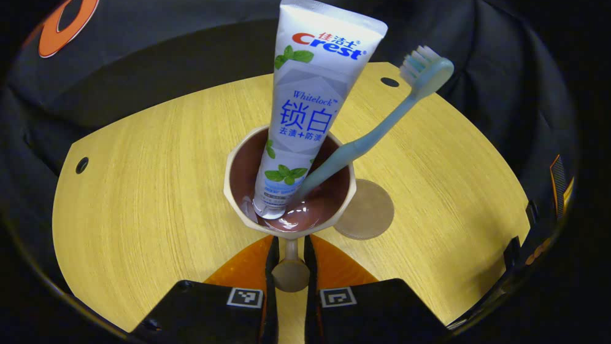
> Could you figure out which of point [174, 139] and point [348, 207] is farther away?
point [174, 139]
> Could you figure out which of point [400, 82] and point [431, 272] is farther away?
point [400, 82]
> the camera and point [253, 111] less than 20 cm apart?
no
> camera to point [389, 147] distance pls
32.2 cm
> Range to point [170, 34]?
19.1 cm
